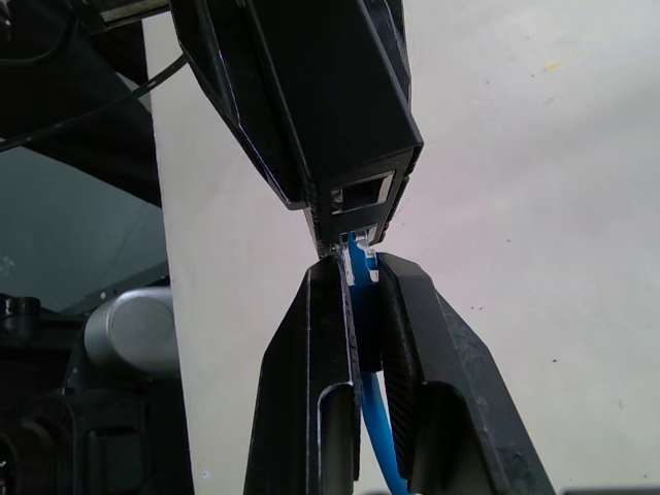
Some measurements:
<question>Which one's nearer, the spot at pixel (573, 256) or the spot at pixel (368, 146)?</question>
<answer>The spot at pixel (368, 146).</answer>
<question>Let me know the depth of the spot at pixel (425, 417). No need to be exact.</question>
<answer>About 61 mm.</answer>
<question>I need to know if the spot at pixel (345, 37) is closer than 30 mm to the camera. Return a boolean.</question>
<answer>False</answer>
